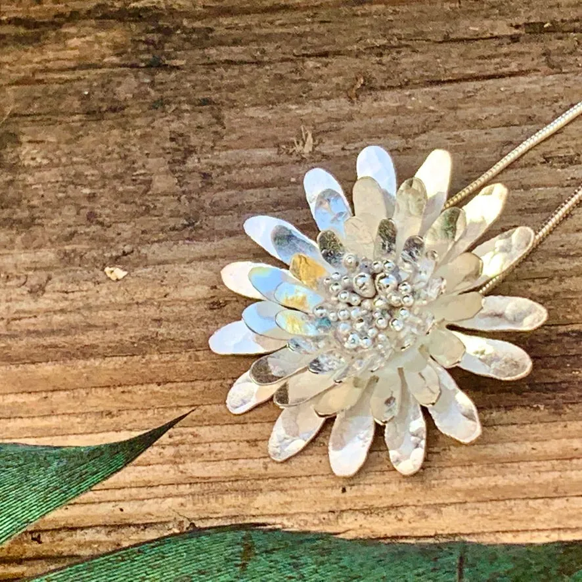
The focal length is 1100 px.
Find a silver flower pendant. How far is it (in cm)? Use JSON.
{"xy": [378, 314], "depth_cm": 10.3}
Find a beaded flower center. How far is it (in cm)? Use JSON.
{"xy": [380, 303], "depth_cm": 10.3}
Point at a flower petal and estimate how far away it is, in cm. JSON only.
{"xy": [506, 314], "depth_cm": 10.5}
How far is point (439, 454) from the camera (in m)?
0.106
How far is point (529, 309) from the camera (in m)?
0.104
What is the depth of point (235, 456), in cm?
10.8
